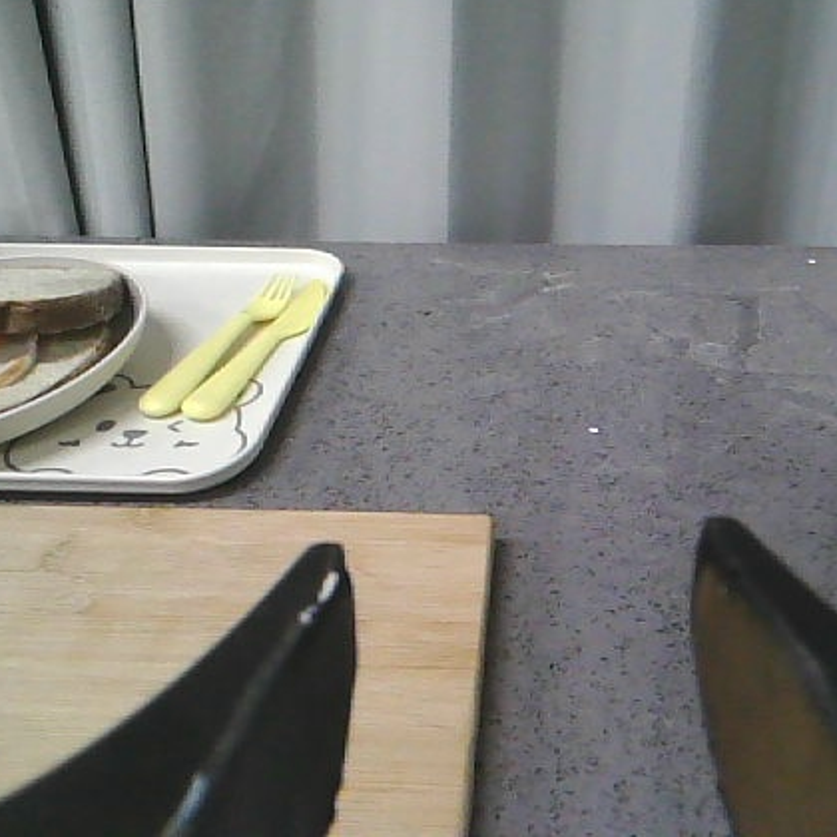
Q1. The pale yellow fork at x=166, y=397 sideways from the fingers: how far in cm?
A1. left: 18.4

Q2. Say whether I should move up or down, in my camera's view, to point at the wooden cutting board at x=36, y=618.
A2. down

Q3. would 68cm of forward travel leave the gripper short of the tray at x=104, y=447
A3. No.

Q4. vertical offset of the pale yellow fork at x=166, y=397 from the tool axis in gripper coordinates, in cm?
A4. down: 13.7

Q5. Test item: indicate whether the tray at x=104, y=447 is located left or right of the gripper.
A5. left

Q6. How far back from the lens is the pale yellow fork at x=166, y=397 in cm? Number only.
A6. 50.8

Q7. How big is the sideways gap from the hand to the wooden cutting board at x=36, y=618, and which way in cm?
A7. left: 17.7

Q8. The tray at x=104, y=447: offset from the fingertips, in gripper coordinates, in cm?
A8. left: 20.3, down: 14.8, forward: 33.1

